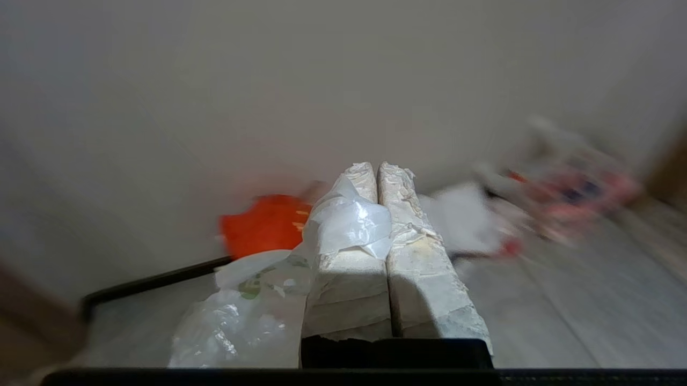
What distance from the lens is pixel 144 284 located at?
0.99m

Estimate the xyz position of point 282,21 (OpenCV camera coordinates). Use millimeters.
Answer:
(-109, -306, 604)

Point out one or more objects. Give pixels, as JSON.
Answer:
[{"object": "trash bag", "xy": [244, 313]}]

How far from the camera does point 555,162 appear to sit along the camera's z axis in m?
0.97

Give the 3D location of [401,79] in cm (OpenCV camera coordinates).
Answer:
(12.5, -25.6, 75.7)

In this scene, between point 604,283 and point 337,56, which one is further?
point 604,283

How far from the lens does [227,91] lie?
0.67 metres

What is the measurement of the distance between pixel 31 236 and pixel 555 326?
1.27 m

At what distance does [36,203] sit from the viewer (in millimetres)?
718

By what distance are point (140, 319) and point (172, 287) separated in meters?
0.11

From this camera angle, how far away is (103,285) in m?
0.95

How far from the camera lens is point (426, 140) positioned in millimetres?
911

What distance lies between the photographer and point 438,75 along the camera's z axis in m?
0.78

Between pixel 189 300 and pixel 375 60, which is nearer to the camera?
pixel 375 60

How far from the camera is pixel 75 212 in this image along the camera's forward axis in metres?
0.76

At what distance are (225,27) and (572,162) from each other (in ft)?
3.04

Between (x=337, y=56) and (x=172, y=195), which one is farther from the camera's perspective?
(x=172, y=195)

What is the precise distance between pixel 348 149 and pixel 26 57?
60.8 centimetres
